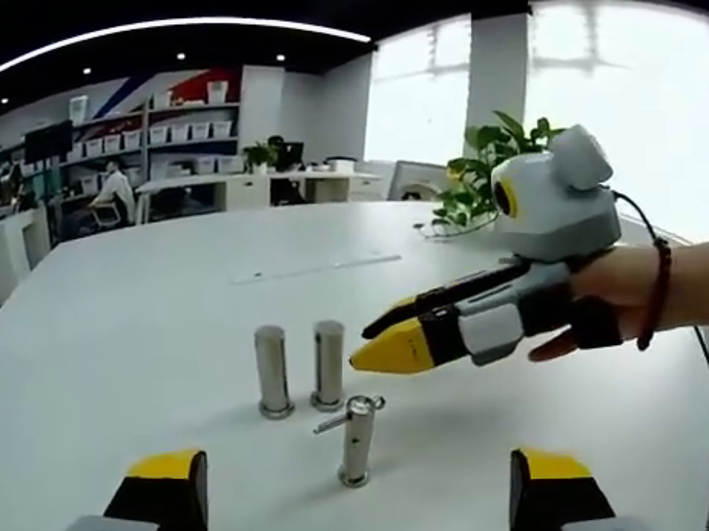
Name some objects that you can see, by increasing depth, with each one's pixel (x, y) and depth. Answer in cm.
green potted plant: [468, 201]; 73.1 cm
white desk: [234, 191]; 256.4 cm
green potted plant: [260, 155]; 299.9 cm
white storage bin: [112, 143]; 334.4 cm
white storage bin: [157, 134]; 364.2 cm
white storage bin: [180, 132]; 383.7 cm
white storage bin: [217, 91]; 388.8 cm
white storage bin: [220, 129]; 415.6 cm
white storage bin: [203, 164]; 422.7 cm
white storage bin: [234, 163]; 437.4 cm

